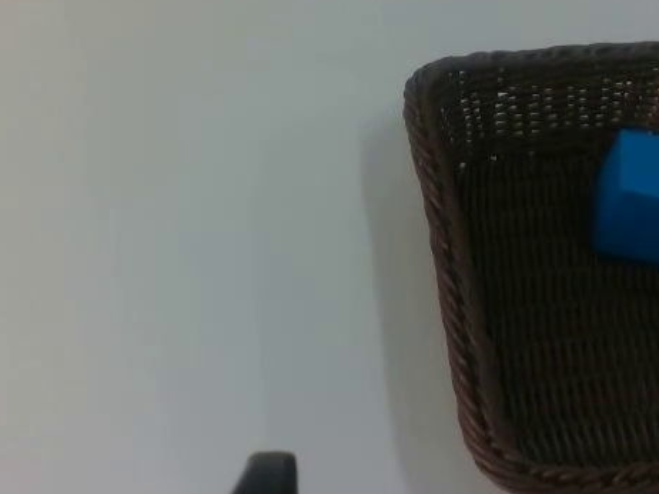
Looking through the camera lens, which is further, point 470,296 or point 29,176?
point 29,176

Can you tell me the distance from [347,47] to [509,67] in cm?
16.2

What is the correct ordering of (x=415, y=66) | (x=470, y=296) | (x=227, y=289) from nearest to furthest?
(x=470, y=296) → (x=227, y=289) → (x=415, y=66)

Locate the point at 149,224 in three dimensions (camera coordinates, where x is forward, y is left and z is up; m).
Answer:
(0.546, 0.113, 0.014)

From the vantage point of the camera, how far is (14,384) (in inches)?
18.40

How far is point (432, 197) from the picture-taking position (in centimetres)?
46.4

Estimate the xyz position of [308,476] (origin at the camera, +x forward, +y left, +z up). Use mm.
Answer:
(430, 10, -113)

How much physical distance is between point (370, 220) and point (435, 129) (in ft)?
0.24

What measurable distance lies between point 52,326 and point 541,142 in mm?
323

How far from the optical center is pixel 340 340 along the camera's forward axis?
48.5 cm

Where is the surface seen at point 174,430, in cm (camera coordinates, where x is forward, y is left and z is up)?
(44.7, 8.0, -9.4)

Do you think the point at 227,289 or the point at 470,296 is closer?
the point at 470,296

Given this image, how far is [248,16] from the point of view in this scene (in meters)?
0.70

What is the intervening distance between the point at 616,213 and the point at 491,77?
123 mm

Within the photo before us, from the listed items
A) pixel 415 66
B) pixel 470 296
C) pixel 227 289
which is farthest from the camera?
pixel 415 66

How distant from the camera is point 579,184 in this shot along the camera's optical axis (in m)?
0.55

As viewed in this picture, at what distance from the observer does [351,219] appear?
1.798 ft

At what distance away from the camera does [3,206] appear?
21.94 inches

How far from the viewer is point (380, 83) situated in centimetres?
64.0

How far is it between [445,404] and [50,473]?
20.3cm

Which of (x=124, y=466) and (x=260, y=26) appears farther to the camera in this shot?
(x=260, y=26)

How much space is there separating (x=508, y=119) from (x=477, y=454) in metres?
0.26

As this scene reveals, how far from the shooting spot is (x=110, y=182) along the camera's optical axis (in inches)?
22.51
